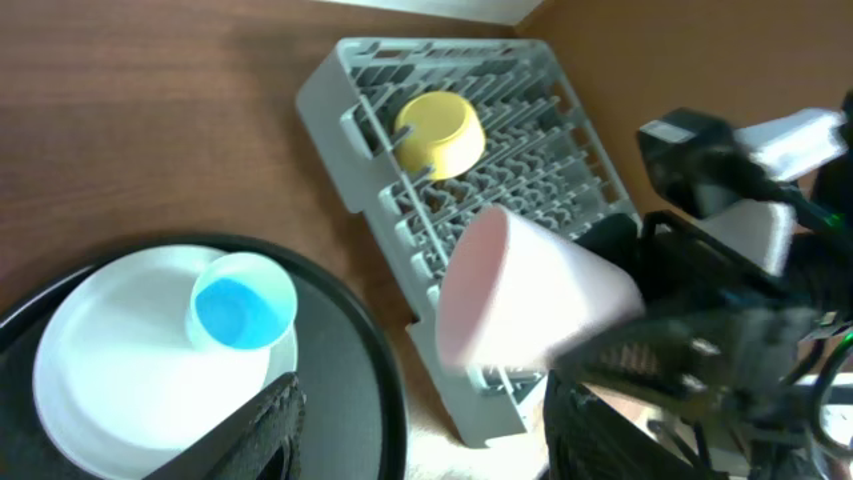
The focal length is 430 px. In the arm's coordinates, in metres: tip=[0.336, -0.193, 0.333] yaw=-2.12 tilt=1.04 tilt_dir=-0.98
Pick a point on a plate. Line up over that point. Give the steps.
Plate: at (135, 392)
Spot straight below the gripper: (177, 428)
Gap right in the image ≈ -0.036 m
Gap up in the image ≈ 0.025 m
Image right, in the arm's axes = (cos(yaw), sin(yaw)) = (cos(-2.12), sin(-2.12)) = (-0.522, -0.853)
Image up, in the arm's axes = (-sin(yaw), cos(yaw)) = (0.853, -0.522)
Move = gap right · image right + gap up · image up = -0.036 · (-0.522, -0.853) + 0.025 · (0.853, -0.522) = (0.040, 0.018) m
Goal = tip + move = (0.336, -0.193) + (0.040, 0.018) = (0.376, -0.175) m
Distance to move = √(0.040² + 0.018²) = 0.044 m
Lined up to begin with (within 0.02 m)? 0.044 ≥ 0.02, so no
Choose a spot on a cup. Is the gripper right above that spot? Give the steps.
Cup: at (241, 312)
Spot straight below the gripper: (177, 428)
Gap right in the image ≈ 0.029 m
Gap up in the image ≈ 0.099 m
Image right, in the arm's axes = (cos(yaw), sin(yaw)) = (cos(-2.12), sin(-2.12)) = (-0.522, -0.853)
Image up, in the arm's axes = (-sin(yaw), cos(yaw)) = (0.853, -0.522)
Move = gap right · image right + gap up · image up = 0.029 · (-0.522, -0.853) + 0.099 · (0.853, -0.522) = (0.069, -0.076) m
Goal = tip + move = (0.336, -0.193) + (0.069, -0.076) = (0.405, -0.269) m
Distance to move = √(0.069² + (-0.076)²) = 0.103 m
Lined up (within 0.02 m)? 0.103 ≥ 0.02, so no
